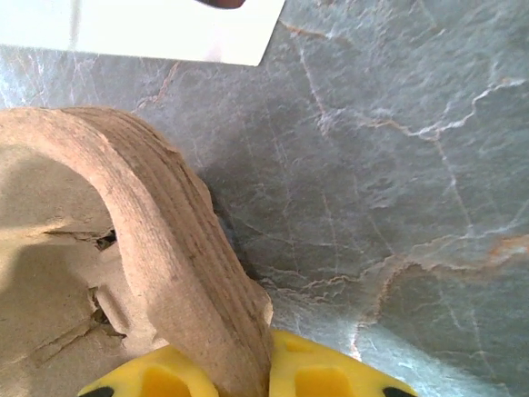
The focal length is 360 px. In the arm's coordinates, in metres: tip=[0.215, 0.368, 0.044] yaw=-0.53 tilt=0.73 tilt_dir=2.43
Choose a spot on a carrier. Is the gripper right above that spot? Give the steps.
Carrier: pixel (53, 245)
Where the gripper would land: (305, 304)
Gap right in the image ≈ -0.074 m
Gap up in the image ≈ 0.013 m
Image right, in the arm's axes = (cos(yaw), sin(yaw)) = (cos(-0.53), sin(-0.53)) = (0.863, -0.506)
Image up, in the arm's axes = (-sin(yaw), cos(yaw)) = (0.506, 0.863)
Move = gap right · image right + gap up · image up = -0.074 · (0.863, -0.506) + 0.013 · (0.506, 0.863) = (-0.057, 0.049) m
New position = tip + move = (0.215, 0.368) + (-0.057, 0.049) = (0.158, 0.417) m
Distance to move = √((-0.057)² + 0.049²) = 0.075 m
Lined up (within 0.02 m)? 0.075 ≥ 0.02, so no
